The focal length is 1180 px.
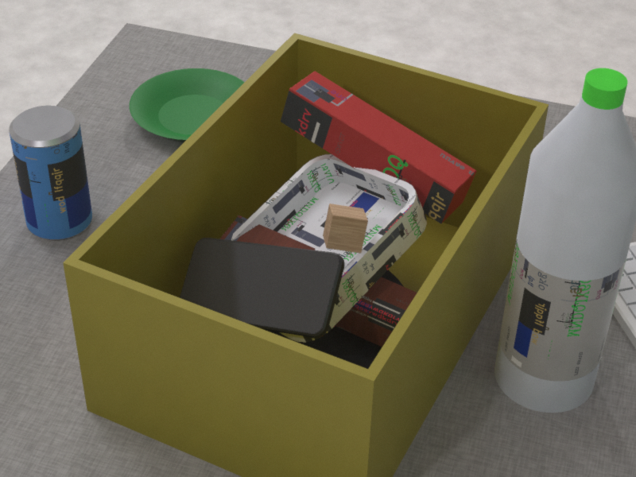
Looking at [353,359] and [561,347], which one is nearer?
[561,347]

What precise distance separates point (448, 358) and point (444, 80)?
0.262 metres

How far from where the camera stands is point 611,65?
2895 millimetres

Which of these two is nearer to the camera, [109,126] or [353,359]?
[353,359]

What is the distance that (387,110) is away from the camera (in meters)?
1.151

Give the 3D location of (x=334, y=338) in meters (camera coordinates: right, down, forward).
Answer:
(0.015, 0.090, 1.072)

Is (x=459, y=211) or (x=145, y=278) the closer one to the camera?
(x=145, y=278)

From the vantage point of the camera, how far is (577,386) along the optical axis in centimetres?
100.3

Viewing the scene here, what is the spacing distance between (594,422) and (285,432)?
28.4cm

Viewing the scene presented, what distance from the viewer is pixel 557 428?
1.006 m

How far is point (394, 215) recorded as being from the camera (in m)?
1.043

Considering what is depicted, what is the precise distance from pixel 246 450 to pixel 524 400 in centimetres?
25.0

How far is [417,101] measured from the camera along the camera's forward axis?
1.128m

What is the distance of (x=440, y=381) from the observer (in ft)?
3.348

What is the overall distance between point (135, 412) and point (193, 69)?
1.729 feet

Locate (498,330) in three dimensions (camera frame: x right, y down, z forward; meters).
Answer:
(0.166, 0.085, 1.093)

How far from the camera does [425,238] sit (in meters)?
1.185
